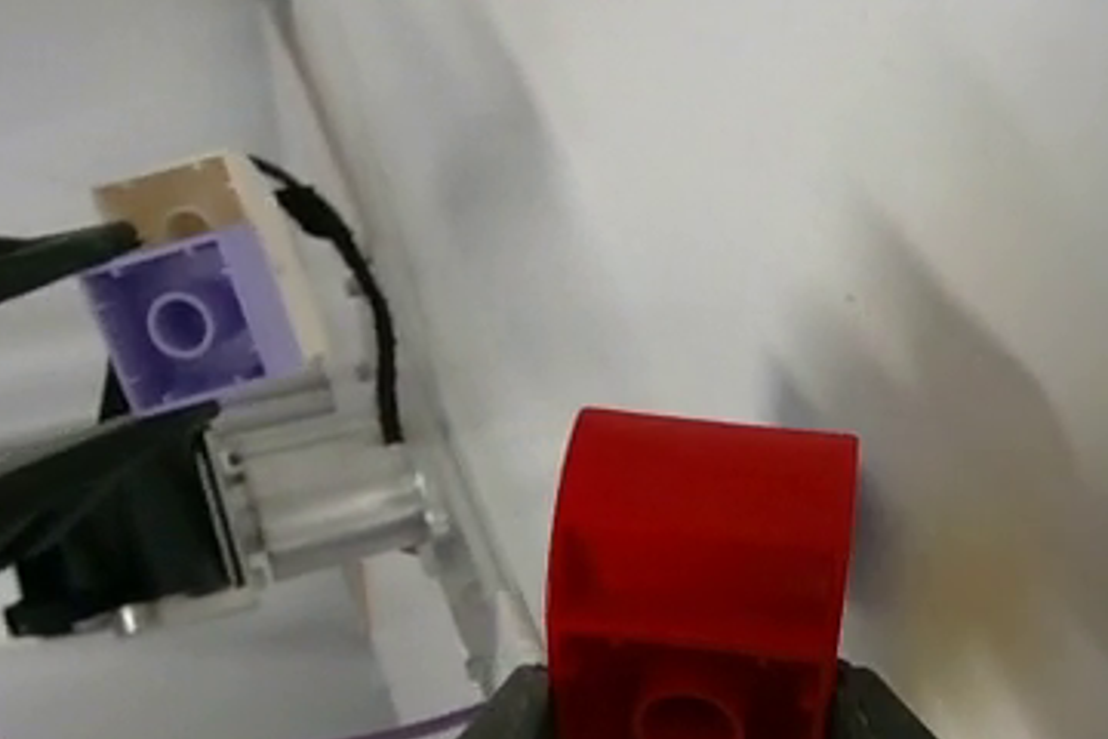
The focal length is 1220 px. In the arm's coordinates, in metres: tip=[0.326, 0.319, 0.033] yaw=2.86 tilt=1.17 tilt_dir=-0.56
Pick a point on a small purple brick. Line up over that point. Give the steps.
Small purple brick: at (192, 318)
Where the gripper would land: (984, 602)
Offset right in the picture ≈ -0.150 m
Offset up in the picture ≈ -0.005 m, ignoring height (the point only appears above the landing spot because of the viewpoint)
Picture right, in the arm's axes = (cos(yaw), sin(yaw)) = (cos(2.86), sin(2.86)) = (-0.961, 0.278)
Picture up, in the arm's axes = (-sin(yaw), cos(yaw)) = (-0.278, -0.961)
Move = offset right × picture right + offset up × picture up = -0.150 × (-0.961, 0.278) + (-0.005) × (-0.278, -0.961) = (0.146, -0.037) m
Target = tip + move = (0.326, 0.319) + (0.146, -0.037) = (0.472, 0.282) m
Length of the move = √(0.146² + (-0.037)²) = 0.151 m
Lined up before moving (within 0.02 m)? 0.151 ≥ 0.02, so no
